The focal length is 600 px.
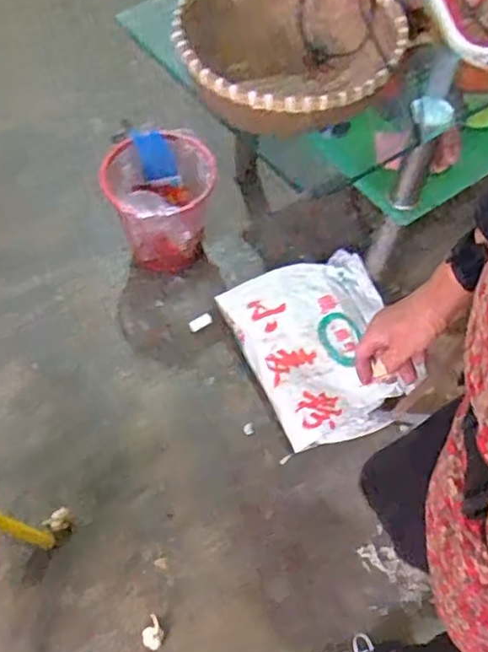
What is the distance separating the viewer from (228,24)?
118.0cm

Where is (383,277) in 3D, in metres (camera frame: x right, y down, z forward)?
(0.339, -0.096, 1.545)

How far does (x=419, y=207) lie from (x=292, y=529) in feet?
2.266

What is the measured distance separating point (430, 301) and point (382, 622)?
73.8 cm

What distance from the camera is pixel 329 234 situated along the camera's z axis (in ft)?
5.218

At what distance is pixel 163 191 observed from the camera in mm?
1579

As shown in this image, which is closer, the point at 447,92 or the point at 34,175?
the point at 447,92

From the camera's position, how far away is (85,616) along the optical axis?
1029 millimetres

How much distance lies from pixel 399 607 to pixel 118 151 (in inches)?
44.11

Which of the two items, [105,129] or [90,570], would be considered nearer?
[90,570]

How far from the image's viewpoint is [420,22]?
1285mm

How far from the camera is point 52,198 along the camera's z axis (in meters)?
1.781

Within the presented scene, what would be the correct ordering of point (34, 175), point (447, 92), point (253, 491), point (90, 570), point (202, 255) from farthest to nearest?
1. point (34, 175)
2. point (202, 255)
3. point (447, 92)
4. point (253, 491)
5. point (90, 570)

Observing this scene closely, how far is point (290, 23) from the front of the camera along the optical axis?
1242 mm

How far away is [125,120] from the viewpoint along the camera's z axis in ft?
6.344

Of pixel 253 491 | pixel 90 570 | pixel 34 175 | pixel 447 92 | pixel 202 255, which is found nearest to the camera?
pixel 90 570

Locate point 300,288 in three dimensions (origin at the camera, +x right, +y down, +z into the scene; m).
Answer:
(0.124, -0.065, 1.406)

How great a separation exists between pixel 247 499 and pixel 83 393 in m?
0.457

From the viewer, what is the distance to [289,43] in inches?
48.98

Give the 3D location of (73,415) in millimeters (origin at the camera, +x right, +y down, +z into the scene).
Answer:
(-384, 210, 1313)

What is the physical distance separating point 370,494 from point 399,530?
0.197ft

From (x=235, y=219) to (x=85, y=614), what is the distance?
39.95 inches

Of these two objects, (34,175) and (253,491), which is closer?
(253,491)
